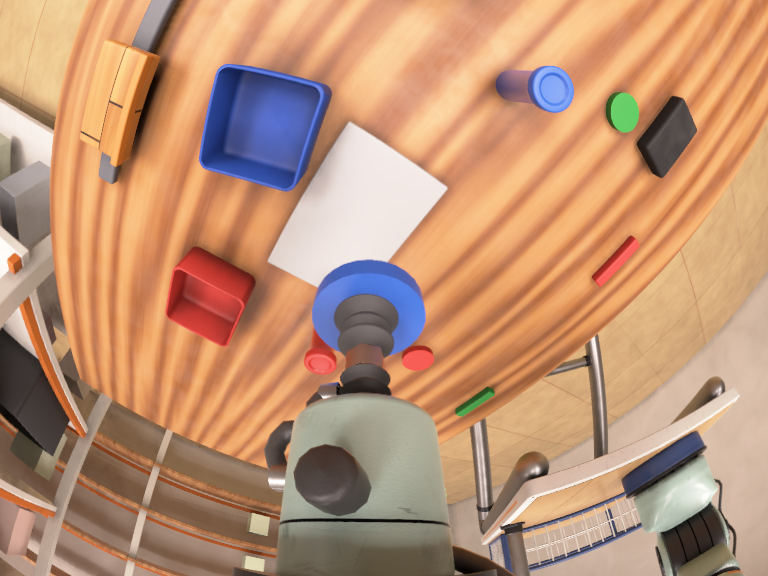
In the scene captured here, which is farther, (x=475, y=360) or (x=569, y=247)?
(x=475, y=360)

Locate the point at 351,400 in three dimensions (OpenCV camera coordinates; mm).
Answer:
(-7, 26, 67)

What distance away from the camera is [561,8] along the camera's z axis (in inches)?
6.59

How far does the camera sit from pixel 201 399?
0.50 m

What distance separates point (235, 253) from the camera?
1.047 feet

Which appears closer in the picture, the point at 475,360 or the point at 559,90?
the point at 559,90

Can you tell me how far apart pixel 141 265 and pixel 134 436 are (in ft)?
9.94

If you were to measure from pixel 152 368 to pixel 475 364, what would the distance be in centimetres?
56.8

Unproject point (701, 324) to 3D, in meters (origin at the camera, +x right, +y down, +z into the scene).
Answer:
(2.670, 0.307, 1.612)

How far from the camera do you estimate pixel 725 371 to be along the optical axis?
150.6 cm

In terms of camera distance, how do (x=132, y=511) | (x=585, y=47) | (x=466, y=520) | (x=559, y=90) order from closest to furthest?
(x=559, y=90) → (x=585, y=47) → (x=132, y=511) → (x=466, y=520)

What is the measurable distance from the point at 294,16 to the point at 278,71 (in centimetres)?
5.3

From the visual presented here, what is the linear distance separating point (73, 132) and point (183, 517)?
10.177 ft

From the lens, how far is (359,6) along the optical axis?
0.18m

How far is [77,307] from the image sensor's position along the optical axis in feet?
1.19

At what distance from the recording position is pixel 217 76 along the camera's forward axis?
172 mm

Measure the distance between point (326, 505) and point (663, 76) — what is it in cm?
44.8

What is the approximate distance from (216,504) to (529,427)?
9.549ft

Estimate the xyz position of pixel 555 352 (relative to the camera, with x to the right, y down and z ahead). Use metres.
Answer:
(0.275, 0.103, 0.437)

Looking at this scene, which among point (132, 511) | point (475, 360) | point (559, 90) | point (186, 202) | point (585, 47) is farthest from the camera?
point (132, 511)

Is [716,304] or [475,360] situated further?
[716,304]

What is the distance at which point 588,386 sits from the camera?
6.228 ft

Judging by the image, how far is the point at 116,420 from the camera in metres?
1.99
